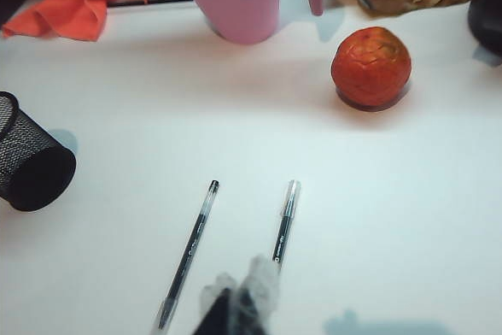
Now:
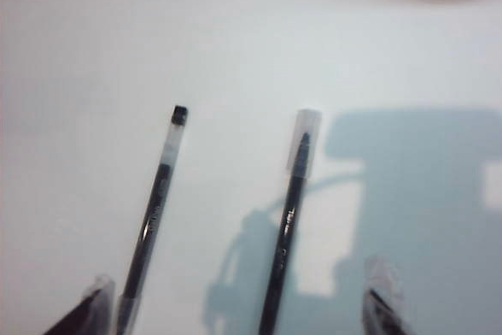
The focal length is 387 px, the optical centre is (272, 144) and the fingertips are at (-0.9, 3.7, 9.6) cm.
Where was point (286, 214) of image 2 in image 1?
[279, 238]
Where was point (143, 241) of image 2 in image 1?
[184, 261]
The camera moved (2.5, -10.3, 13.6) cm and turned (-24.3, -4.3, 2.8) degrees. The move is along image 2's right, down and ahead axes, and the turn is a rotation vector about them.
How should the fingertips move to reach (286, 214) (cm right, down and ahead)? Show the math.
Match in image 1: (279, 238)
Lens distortion: small
Corrected for the turn = (279, 238) rotated by (24.3, 4.3, -2.8) degrees = (309, 70)
Shift in y = 70 − 214 = -144 px
Pixels from centre = 70 − 144 = -74 px
Depth = (focal length × move down − pixels from centre × move ahead) / shift = (387 × (-10.3) − (-74) × 13.6) / (-144) = (-3986.1 − (-1006.4)) / (-144) = -2979.7 / (-144) = 20.7 cm
Right of the camera = (x − centre x) × depth / focal length = (286 − 272) × 20.7 / 387 = 0.7 cm
Down from the camera = (y − centre y) × depth / focal length = (214 − 144) × 20.7 / 387 = 3.7 cm
Offset = (right, down, depth) − fingertips = (0.7, 3.7, 20.7) − (-0.9, 3.7, 9.6) = (1.6, 0.0, 11.1) cm
Would the fingertips close on that exact spot? no
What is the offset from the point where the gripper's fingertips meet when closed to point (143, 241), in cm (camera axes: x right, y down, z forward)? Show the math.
Match in image 1: (184, 261)
Lens distortion: small
Corrected for the turn = (184, 261) rotated by (24.3, 4.3, -2.8) degrees = (219, 96)
Shift in y = 96 − 241 = -145 px
Pixels from centre = 96 − 144 = -48 px
Depth = (focal length × move down − pixels from centre × move ahead) / shift = (387 × (-10.3) − (-48) × 13.6) / (-145) = (-3986.1 − (-652.8)) / (-145) = -3333.3 / (-145) = 23.0 cm
Right of the camera = (x − centre x) × depth / focal length = (143 − 272) × 23.0 / 387 = -7.7 cm
Down from the camera = (y − centre y) × depth / focal length = (241 − 144) × 23.0 / 387 = 5.8 cm
Offset = (right, down, depth) − fingertips = (-7.7, 5.8, 23.0) − (-0.9, 3.7, 9.6) = (-6.8, 2.1, 13.4) cm
Would the fingertips close on that exact spot? no
